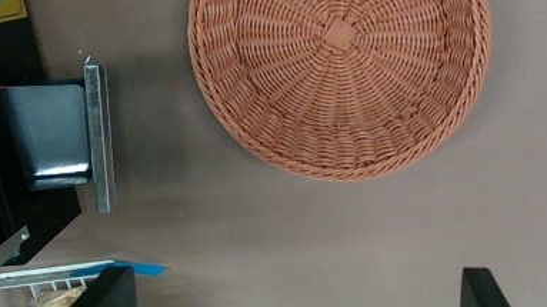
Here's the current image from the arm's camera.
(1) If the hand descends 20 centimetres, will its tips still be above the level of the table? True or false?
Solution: True.
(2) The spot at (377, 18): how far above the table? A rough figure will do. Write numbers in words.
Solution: Two centimetres.
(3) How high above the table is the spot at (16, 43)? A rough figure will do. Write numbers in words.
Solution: Five centimetres.
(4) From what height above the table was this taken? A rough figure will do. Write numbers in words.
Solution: Fifty-eight centimetres.
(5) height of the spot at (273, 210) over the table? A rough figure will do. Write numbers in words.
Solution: Zero centimetres.
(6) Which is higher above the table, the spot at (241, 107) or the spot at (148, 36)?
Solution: The spot at (241, 107).
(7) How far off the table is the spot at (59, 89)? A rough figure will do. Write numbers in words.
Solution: Eight centimetres.
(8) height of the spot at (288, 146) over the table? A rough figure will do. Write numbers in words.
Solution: Four centimetres.
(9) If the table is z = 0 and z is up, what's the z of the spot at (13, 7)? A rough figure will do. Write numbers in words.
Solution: Four centimetres.
